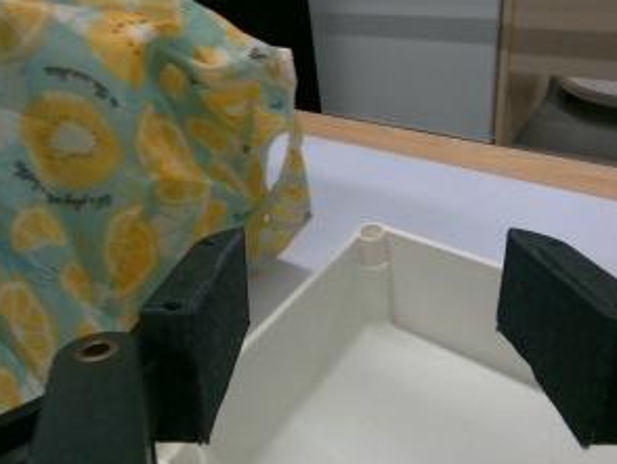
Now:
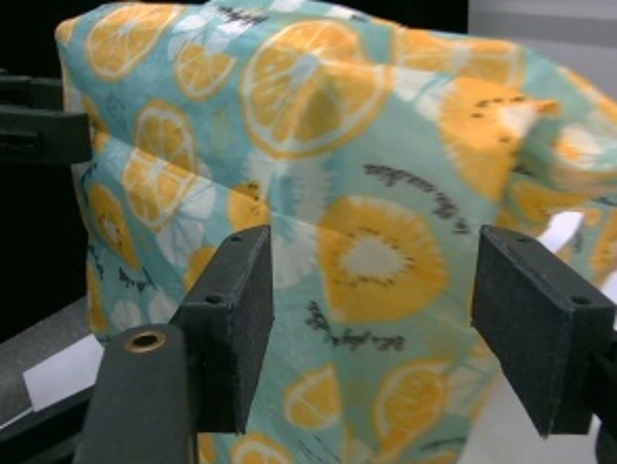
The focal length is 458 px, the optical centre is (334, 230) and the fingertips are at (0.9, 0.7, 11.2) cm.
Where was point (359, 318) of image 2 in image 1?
[76, 185]
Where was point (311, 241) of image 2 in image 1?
[15, 122]
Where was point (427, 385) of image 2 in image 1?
[131, 226]
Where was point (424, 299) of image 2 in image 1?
[113, 162]
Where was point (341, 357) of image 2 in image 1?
[66, 215]
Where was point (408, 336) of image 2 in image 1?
[112, 194]
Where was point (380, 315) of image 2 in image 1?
[90, 181]
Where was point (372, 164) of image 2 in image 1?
[48, 67]
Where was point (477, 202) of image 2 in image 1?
[119, 85]
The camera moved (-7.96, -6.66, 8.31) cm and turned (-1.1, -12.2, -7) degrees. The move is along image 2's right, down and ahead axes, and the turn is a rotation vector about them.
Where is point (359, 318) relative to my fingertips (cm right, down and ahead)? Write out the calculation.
In image 1: (76, 185)
Lens distortion: small
Corrected for the turn = (76, 185) rotated by (1.1, 12.2, 7) degrees = (199, 158)
Parallax in x = 199 - 359 = -160 px
Pixels from centre = 199 - 334 = -135 px
Depth = (focal length · move right - pixels from centre · move ahead) / parallax = (458 · (-7.96) - (-135) · 8.31) / (-160) = (-3645.68 - (-1121.85)) / (-160) = -2523.83 / (-160) = 15.8 cm
Right of the camera = (x - centre x) · depth / focal length = (359 - 334) · 15.8 / 458 = 0.9 cm
Down from the camera = (y - centre y) · depth / focal length = (318 - 230) · 15.8 / 458 = 3.0 cm
Offset = (right, down, depth) - fingertips = (0.9, 3.0, 15.8) - (0.9, 0.7, 11.2) = (0.0, 2.3, 4.6) cm
Between the fingers? no
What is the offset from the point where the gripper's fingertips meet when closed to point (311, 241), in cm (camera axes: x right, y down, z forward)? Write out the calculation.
In image 1: (15, 122)
Lens distortion: small
Corrected for the turn = (15, 122) rotated by (1.1, 12.2, 7) degrees = (155, 96)
Parallax in x = 155 - 311 = -156 px
Pixels from centre = 155 - 334 = -179 px
Depth = (focal length · move right - pixels from centre · move ahead) / parallax = (458 · (-7.96) - (-179) · 8.31) / (-156) = (-3645.68 - (-1487.49)) / (-156) = -2158.19 / (-156) = 13.8 cm
Right of the camera = (x - centre x) · depth / focal length = (311 - 334) · 13.8 / 458 = -0.7 cm
Down from the camera = (y - centre y) · depth / focal length = (241 - 230) · 13.8 / 458 = 0.3 cm
Offset = (right, down, depth) - fingertips = (-0.7, 0.3, 13.8) - (0.9, 0.7, 11.2) = (-1.6, -0.4, 2.6) cm
Between the fingers? no
